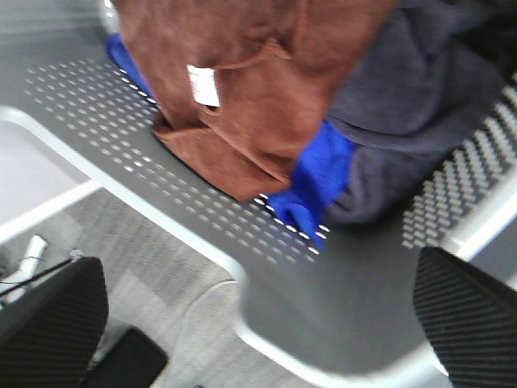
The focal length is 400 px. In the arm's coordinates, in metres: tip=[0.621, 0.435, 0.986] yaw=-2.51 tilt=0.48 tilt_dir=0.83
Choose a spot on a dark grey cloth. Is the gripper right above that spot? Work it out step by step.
Dark grey cloth: at (412, 104)
Where the gripper would land: (374, 123)
Offset right in the picture ≈ 0.021 m
Offset up in the picture ≈ 0.017 m
Picture right, in the arm's axes = (cos(yaw), sin(yaw)) = (cos(-2.51), sin(-2.51)) = (-0.807, -0.590)
Picture up, in the arm's axes = (-sin(yaw), cos(yaw)) = (0.590, -0.807)
Move = offset right × picture right + offset up × picture up = 0.021 × (-0.807, -0.590) + 0.017 × (0.590, -0.807) = (-0.007, -0.026) m
New position = tip + move = (0.621, 0.435) + (-0.007, -0.026) = (0.614, 0.409) m
Distance to move = √((-0.007)² + (-0.026)²) = 0.027 m
Lined up (within 0.02 m)? 0.027 ≥ 0.02, so no
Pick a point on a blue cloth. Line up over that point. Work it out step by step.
Blue cloth: at (319, 177)
Where the gripper would land: (374, 123)
Offset right in the picture ≈ -0.033 m
Offset up in the picture ≈ -0.048 m
Picture right, in the arm's axes = (cos(yaw), sin(yaw)) = (cos(-2.51), sin(-2.51)) = (-0.807, -0.590)
Picture up, in the arm's axes = (-sin(yaw), cos(yaw)) = (0.590, -0.807)
Move = offset right × picture right + offset up × picture up = -0.033 × (-0.807, -0.590) + (-0.048) × (0.590, -0.807) = (-0.002, 0.058) m
New position = tip + move = (0.621, 0.435) + (-0.002, 0.058) = (0.619, 0.493) m
Distance to move = √((-0.002)² + 0.058²) = 0.058 m
Lined up before the move (within 0.02 m)? 0.058 ≥ 0.02, so no
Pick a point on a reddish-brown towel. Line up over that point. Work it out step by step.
Reddish-brown towel: at (241, 82)
Where the gripper would land: (374, 123)
Offset right in the picture ≈ -0.094 m
Offset up in the picture ≈ 0.018 m
Picture right, in the arm's axes = (cos(yaw), sin(yaw)) = (cos(-2.51), sin(-2.51)) = (-0.807, -0.590)
Picture up, in the arm's axes = (-sin(yaw), cos(yaw)) = (0.590, -0.807)
Move = offset right × picture right + offset up × picture up = -0.094 × (-0.807, -0.590) + 0.018 × (0.590, -0.807) = (0.086, 0.041) m
New position = tip + move = (0.621, 0.435) + (0.086, 0.041) = (0.707, 0.476) m
Distance to move = √(0.086² + 0.041²) = 0.095 m
Lined up before the move (within 0.02 m)? 0.095 ≥ 0.02, so no
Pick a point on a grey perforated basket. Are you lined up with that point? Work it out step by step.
Grey perforated basket: at (96, 104)
Where the gripper would land: (374, 123)
Offset right in the picture ≈ -0.208 m
Offset up in the picture ≈ -0.010 m (measured parallel to the ground, though from here the point appears above the landing spot)
Picture right, in the arm's axes = (cos(yaw), sin(yaw)) = (cos(-2.51), sin(-2.51)) = (-0.807, -0.590)
Picture up, in the arm's axes = (-sin(yaw), cos(yaw)) = (0.590, -0.807)
Move = offset right × picture right + offset up × picture up = -0.208 × (-0.807, -0.590) + (-0.010) × (0.590, -0.807) = (0.162, 0.131) m
New position = tip + move = (0.621, 0.435) + (0.162, 0.131) = (0.783, 0.566) m
Distance to move = √(0.162² + 0.131²) = 0.208 m
Lined up (within 0.02 m)? 0.208 ≥ 0.02, so no
